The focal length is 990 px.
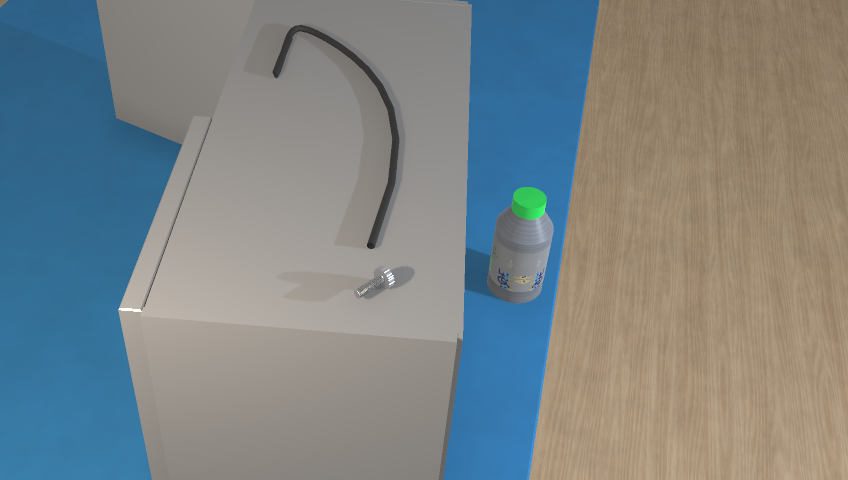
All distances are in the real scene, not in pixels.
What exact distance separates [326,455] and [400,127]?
24.8 centimetres

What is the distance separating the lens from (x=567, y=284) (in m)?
2.164

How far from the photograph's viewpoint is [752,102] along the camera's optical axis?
2757 mm

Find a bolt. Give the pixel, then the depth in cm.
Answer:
(379, 280), 61.2 cm

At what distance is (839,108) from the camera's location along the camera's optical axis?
2.764 metres

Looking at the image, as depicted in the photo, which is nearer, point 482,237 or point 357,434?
point 357,434

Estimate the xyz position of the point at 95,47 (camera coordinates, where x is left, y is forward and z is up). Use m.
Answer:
(0.403, 1.215, 0.236)

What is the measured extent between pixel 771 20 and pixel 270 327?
2887mm

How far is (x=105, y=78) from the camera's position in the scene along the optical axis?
3.829 feet

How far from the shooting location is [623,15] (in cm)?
307.5

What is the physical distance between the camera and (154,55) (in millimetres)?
1015

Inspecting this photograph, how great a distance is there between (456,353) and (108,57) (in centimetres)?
63.0

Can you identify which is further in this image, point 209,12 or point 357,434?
point 209,12

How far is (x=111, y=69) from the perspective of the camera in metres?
1.061

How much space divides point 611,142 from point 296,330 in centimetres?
208.1

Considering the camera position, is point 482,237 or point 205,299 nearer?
point 205,299

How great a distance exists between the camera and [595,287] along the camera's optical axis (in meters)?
2.163

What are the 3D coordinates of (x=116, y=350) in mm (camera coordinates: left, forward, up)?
(267, 861, -96)
